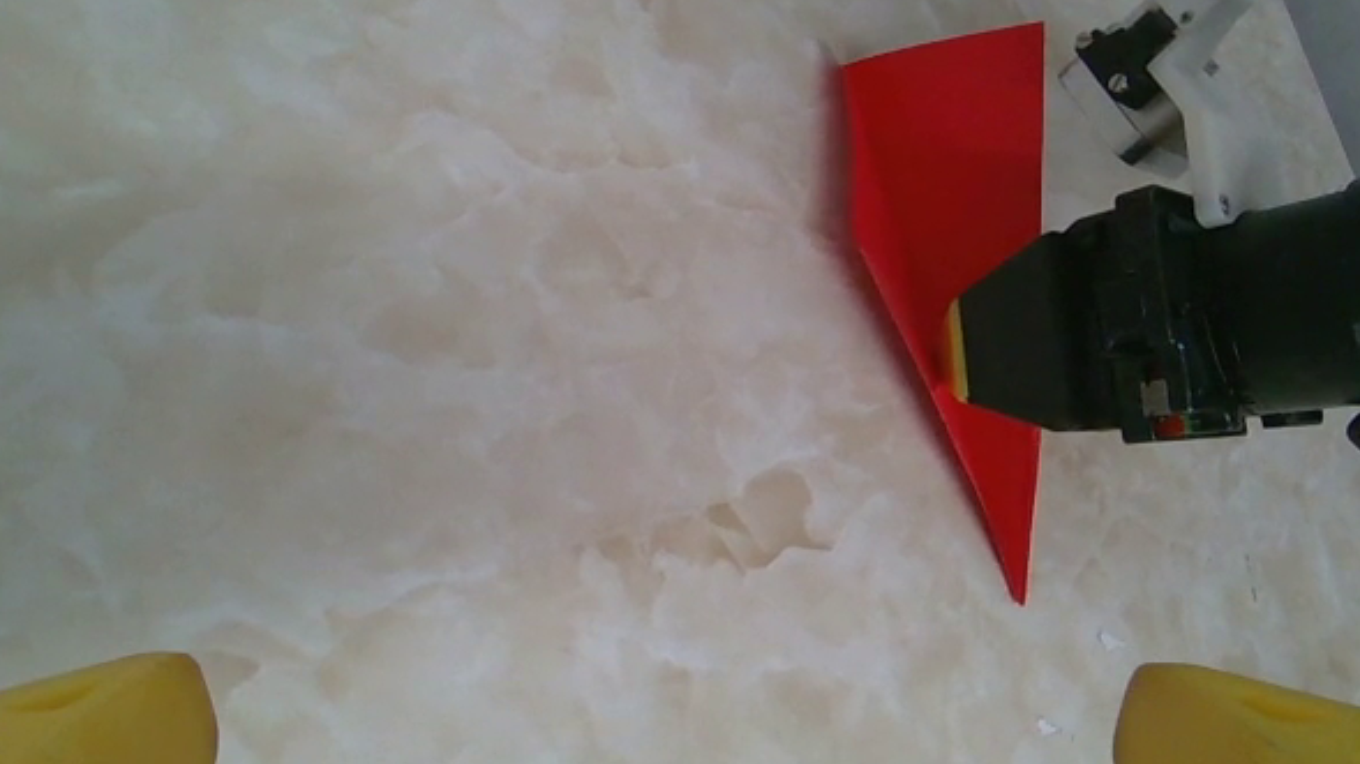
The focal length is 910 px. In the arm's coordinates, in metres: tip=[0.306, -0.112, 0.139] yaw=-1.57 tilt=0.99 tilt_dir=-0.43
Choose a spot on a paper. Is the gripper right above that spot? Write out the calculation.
Paper: at (950, 160)
Going straight down, the gripper lands at: (342, 735)
Offset right in the image ≈ 0.179 m
Offset up in the image ≈ 0.198 m
Image right, in the arm's axes = (cos(yaw), sin(yaw)) = (cos(-1.57), sin(-1.57)) = (0.001, -1.000)
Image up, in the arm's axes = (-sin(yaw), cos(yaw)) = (1.000, 0.001)
Move = offset right * image right + offset up * image up = 0.179 * (0.001, -1.000) + 0.198 * (1.000, 0.001) = (0.198, -0.179) m
Goal = tip + move = (0.306, -0.112) + (0.198, -0.179) = (0.504, -0.291) m
Distance to move = sqrt(0.198^2 + (-0.179)^2) = 0.267 m
Lined up (within 0.02 m)? 0.267 >= 0.02, so no
